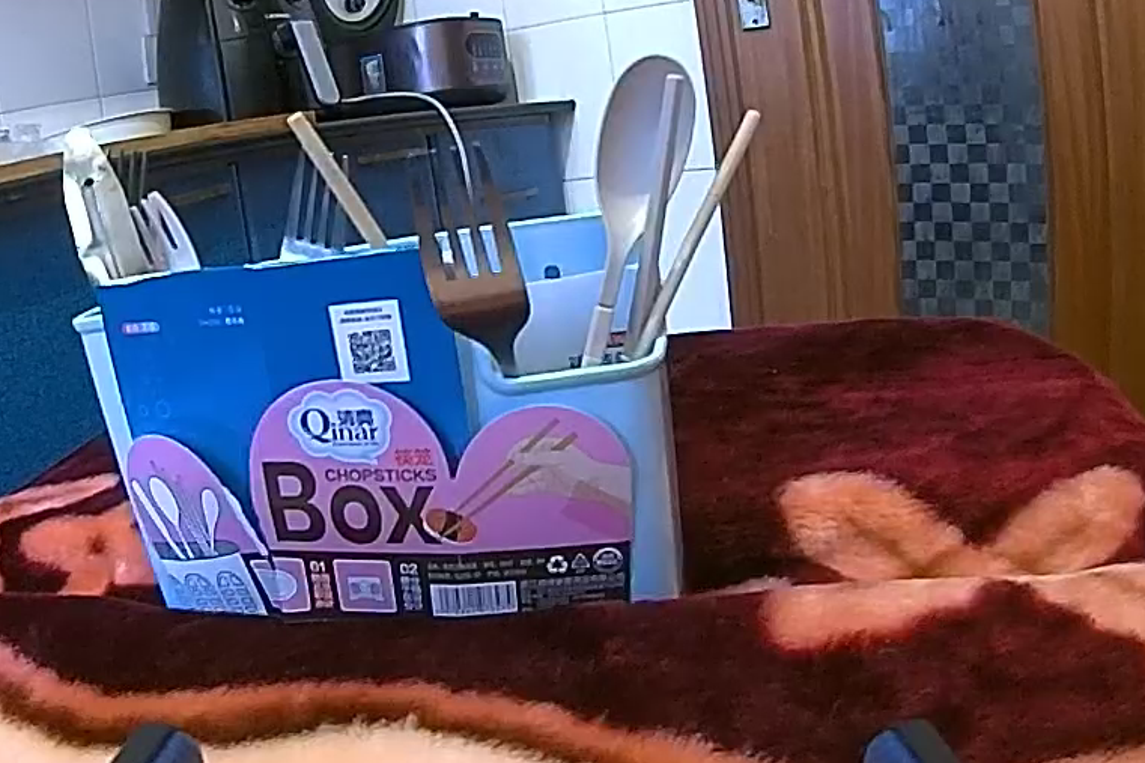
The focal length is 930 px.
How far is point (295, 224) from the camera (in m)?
1.041
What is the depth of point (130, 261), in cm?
30.3
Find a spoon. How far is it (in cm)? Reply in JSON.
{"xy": [631, 145], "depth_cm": 26.3}
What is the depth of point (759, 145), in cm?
140.8
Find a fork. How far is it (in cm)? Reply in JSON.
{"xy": [471, 280], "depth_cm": 23.1}
